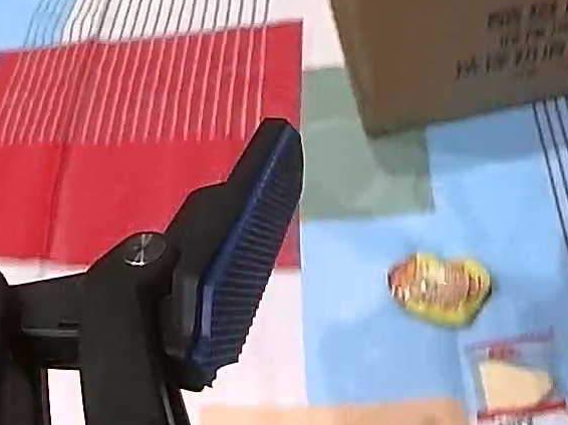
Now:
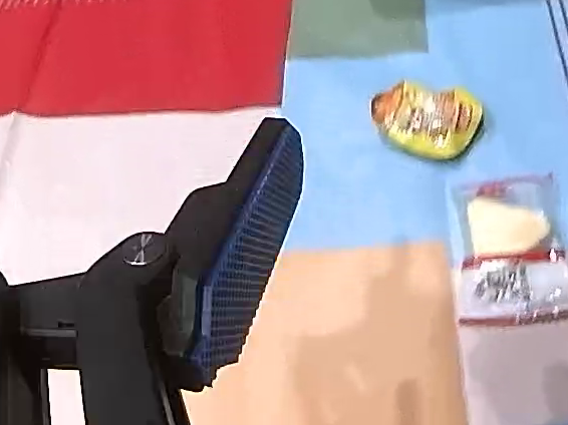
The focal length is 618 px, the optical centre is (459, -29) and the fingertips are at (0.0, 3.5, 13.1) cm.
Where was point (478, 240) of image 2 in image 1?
[490, 396]
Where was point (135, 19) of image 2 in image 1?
[145, 168]
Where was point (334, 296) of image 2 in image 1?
out of view
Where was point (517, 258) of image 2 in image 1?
[524, 410]
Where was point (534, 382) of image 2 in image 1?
out of view
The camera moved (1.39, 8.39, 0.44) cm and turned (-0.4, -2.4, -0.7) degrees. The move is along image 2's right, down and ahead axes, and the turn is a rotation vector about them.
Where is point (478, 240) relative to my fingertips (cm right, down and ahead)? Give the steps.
Match in image 1: (490, 396)
Lens distortion: too large to triangulate
Depth by eye ≈ 22.3 cm
Right of the camera ≈ 0.7 cm
Down from the camera ≈ 10.4 cm
From the fingertips = (right, down, depth) - fingertips = (0.7, 10.4, 22.3) - (0.0, 3.5, 13.1) = (0.7, 6.9, 9.2) cm
Between the fingers? no
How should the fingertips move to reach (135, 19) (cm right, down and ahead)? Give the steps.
Match in image 1: (145, 168)
Lens distortion: too large to triangulate
Depth by eye ≈ 32.0 cm
Right of the camera ≈ -18.6 cm
Down from the camera ≈ 2.7 cm
From the fingertips = (right, down, depth) - fingertips = (-18.6, 2.7, 32.0) - (0.0, 3.5, 13.1) = (-18.6, -0.8, 18.9) cm
Between the fingers? no
